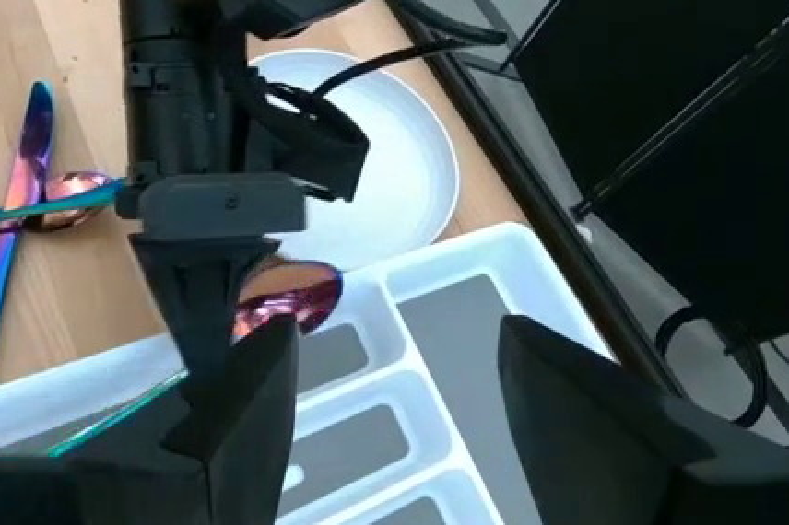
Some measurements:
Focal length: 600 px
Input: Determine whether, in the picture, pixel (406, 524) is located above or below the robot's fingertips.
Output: Below.
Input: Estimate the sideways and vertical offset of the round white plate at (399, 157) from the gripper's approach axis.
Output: Right 3.0 cm / down 5.4 cm.
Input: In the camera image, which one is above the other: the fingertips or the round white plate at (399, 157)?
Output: The round white plate at (399, 157).
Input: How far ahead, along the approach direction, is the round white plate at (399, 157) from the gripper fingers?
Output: Approximately 36.9 cm.
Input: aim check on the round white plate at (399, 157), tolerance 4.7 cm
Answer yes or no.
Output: No.
